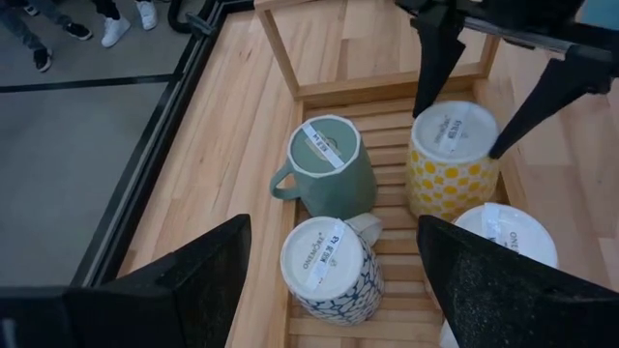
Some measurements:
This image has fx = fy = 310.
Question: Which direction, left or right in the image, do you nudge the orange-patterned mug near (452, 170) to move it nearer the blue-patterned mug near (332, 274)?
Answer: left

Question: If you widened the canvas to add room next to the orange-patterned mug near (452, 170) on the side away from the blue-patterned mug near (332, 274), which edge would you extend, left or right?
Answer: right

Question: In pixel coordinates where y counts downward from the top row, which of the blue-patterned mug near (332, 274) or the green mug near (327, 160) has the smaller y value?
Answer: the green mug

